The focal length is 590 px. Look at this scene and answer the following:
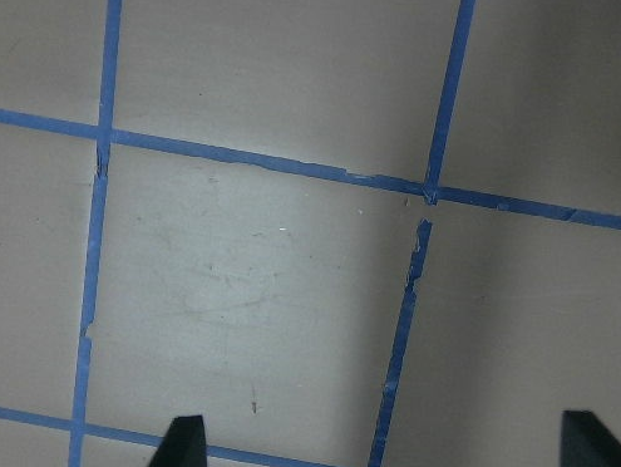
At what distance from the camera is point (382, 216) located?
422 millimetres

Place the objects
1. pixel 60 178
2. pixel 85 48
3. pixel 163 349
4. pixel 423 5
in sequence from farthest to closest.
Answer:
pixel 163 349, pixel 60 178, pixel 85 48, pixel 423 5

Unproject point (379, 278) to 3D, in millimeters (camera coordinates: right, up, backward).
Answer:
(52, -33, -437)

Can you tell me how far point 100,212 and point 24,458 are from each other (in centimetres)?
23.5

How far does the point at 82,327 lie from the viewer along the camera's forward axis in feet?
1.538

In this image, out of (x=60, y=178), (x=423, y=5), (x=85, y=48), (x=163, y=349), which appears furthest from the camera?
(x=163, y=349)

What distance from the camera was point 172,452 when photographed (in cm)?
12.5

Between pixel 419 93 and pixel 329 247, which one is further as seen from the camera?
pixel 329 247

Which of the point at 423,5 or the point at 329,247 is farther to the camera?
the point at 329,247

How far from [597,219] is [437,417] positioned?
19.7 centimetres

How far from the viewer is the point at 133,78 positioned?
1.335ft

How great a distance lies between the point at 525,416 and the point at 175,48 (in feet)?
1.253

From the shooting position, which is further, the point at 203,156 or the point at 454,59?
the point at 203,156

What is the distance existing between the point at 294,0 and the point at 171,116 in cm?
11.6

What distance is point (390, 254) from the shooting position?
43.1 cm

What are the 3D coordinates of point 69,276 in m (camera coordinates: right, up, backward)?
(-0.183, -0.033, -0.457)

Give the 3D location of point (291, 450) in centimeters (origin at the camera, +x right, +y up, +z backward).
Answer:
(-1.5, -17.7, -48.6)

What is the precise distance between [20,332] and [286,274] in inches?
8.57

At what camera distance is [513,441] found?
1.539ft

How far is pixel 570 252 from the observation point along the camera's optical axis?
16.53 inches

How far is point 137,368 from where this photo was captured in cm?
47.6

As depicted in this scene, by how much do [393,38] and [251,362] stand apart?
0.867 ft

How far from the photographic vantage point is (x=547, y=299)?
43.2cm
